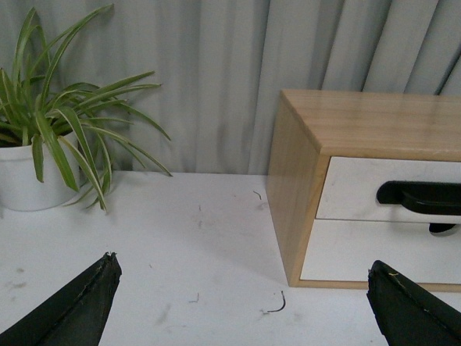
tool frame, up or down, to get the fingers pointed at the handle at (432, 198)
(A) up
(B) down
(B) down
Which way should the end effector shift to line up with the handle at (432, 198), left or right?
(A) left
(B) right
(B) right
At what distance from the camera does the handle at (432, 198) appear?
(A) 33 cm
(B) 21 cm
(A) 33 cm
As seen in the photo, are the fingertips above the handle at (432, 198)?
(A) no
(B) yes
(A) no
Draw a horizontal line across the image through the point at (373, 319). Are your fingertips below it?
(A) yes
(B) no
(B) no
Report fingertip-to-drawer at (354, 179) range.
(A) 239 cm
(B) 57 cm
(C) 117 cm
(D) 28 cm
(D) 28 cm
